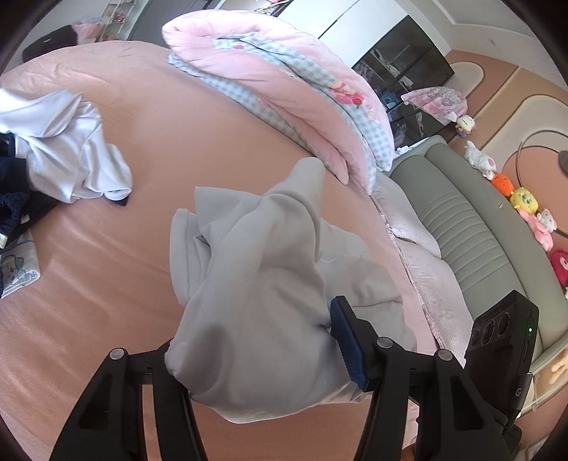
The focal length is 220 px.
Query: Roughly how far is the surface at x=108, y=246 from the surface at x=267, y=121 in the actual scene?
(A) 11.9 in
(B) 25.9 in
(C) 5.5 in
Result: (B) 25.9 in
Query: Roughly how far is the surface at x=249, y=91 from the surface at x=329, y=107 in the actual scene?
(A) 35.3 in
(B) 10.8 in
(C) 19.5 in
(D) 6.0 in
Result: (B) 10.8 in
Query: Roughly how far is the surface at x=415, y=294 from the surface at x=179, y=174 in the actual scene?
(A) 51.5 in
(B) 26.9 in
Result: (B) 26.9 in
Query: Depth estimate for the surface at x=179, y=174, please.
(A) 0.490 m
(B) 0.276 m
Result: (B) 0.276 m
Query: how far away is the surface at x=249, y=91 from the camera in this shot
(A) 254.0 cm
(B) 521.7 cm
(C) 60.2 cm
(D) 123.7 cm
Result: (C) 60.2 cm
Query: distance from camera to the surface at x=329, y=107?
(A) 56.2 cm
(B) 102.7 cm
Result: (A) 56.2 cm
